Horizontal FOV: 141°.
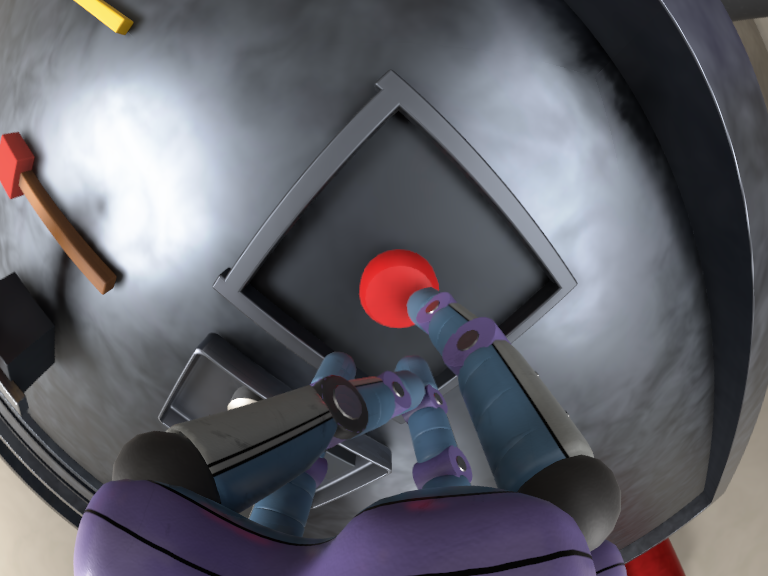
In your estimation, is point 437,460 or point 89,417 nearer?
point 437,460

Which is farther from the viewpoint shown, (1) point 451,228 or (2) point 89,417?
(2) point 89,417

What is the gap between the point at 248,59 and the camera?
15.6 centimetres

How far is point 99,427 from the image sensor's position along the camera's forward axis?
13.14 inches

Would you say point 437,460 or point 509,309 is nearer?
point 437,460

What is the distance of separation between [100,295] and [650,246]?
1.761ft

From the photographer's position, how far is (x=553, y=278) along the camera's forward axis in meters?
0.20

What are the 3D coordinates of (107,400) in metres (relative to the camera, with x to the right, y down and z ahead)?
(-0.392, 0.160, 0.299)

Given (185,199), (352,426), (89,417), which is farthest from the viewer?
(89,417)

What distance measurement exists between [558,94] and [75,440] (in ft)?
3.08

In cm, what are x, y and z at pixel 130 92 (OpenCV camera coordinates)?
(-20.3, -15.6, 15.5)

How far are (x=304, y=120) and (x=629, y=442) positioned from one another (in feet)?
1.86

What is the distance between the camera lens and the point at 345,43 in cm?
15.5

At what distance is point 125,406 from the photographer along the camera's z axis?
0.981ft

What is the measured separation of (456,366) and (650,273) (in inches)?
10.31

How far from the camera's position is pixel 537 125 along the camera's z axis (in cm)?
17.5

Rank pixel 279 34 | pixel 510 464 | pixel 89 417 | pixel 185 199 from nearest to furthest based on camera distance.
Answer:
pixel 510 464
pixel 279 34
pixel 185 199
pixel 89 417

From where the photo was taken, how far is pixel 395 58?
0.16 metres

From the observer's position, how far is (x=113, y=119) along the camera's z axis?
0.533 feet

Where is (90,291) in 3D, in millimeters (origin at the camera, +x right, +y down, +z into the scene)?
(-312, 4, 228)

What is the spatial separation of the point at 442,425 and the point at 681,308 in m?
0.32

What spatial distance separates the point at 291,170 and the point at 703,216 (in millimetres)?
348

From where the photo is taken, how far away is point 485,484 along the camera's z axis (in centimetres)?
34.2
